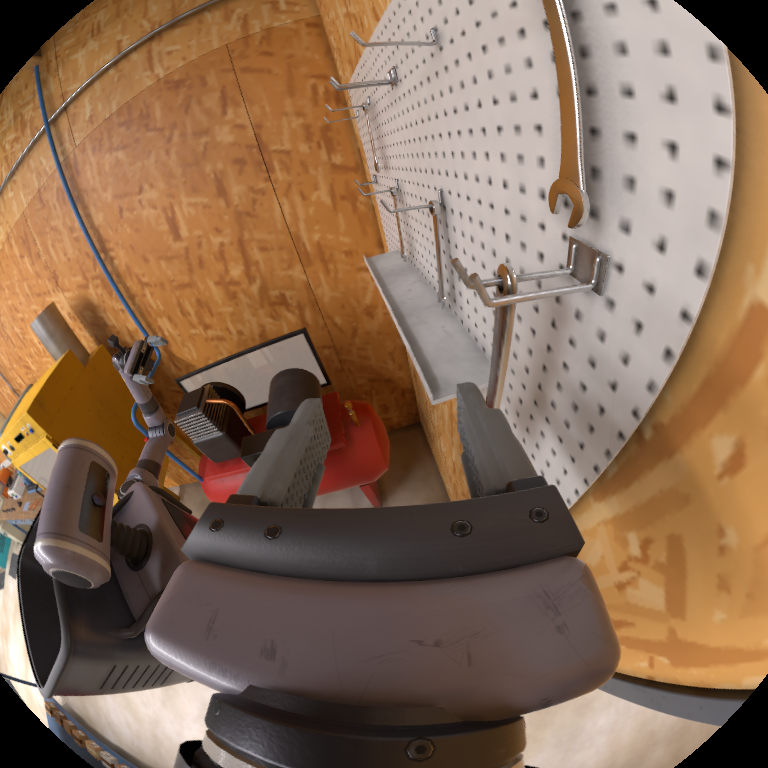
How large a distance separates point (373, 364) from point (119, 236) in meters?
1.444

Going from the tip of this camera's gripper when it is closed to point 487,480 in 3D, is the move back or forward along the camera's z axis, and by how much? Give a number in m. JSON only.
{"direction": "back", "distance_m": 0.072}

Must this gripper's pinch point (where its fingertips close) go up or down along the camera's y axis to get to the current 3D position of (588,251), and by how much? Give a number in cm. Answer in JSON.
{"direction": "up", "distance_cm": 9.8}

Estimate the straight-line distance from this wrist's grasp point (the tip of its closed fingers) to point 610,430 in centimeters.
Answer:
16.4

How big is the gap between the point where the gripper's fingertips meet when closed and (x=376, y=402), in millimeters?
1623

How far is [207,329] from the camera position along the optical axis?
118.8 centimetres

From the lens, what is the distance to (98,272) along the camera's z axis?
0.803 meters

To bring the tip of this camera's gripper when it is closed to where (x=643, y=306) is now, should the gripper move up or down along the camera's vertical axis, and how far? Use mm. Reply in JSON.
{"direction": "up", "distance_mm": 58}

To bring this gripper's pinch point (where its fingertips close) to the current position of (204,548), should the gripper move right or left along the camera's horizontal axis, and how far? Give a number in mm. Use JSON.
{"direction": "left", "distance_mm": 47}

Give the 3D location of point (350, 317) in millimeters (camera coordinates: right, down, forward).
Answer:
(-158, -313, 1337)

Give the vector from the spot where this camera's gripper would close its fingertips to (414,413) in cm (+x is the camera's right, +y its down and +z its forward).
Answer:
(20.1, 18.1, 177.2)

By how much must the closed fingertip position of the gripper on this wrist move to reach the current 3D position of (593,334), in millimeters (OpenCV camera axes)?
(141, -50, 9)

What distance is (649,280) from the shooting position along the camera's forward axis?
99 millimetres

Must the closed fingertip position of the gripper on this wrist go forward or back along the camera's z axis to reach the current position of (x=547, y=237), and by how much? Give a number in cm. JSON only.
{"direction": "forward", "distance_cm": 2.0}

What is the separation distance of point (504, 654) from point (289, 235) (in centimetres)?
123.4

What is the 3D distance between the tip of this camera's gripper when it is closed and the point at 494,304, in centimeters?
7.9

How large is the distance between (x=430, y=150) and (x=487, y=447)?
382 mm

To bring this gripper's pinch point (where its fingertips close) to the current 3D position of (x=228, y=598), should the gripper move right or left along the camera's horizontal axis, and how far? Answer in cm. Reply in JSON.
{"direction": "left", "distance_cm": 3.5}

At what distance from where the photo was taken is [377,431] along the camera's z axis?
1.271m

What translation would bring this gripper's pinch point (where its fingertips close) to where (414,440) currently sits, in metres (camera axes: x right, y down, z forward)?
(0.200, 0.360, 1.747)
